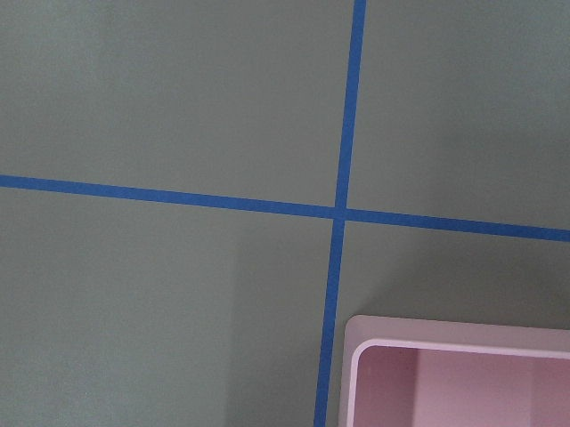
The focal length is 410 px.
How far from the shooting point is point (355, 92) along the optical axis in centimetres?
34.7

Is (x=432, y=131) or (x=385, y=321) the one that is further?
(x=432, y=131)

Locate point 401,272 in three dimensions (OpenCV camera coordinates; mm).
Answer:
(97, 47, 346)

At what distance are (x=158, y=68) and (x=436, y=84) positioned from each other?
0.767 ft

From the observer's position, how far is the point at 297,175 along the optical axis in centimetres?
34.8

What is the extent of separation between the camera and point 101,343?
1.147 feet

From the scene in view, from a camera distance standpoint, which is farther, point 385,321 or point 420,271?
point 420,271

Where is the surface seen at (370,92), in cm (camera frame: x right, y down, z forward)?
(7.2, -10.4, 34.7)

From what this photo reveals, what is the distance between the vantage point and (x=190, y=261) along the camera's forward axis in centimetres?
34.9

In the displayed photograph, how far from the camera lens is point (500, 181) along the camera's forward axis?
0.35 meters

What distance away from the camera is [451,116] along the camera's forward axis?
34.6 cm

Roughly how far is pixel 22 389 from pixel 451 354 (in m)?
0.36

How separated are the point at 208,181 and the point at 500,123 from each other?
0.25 metres

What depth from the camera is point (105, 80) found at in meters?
0.35

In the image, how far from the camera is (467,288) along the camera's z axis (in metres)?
0.35

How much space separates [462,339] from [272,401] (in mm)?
168

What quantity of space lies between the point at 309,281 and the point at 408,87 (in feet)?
0.60

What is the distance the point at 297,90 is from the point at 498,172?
0.18 meters

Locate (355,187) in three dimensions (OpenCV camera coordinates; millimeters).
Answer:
(59, -24, 347)

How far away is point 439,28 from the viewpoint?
0.35 metres
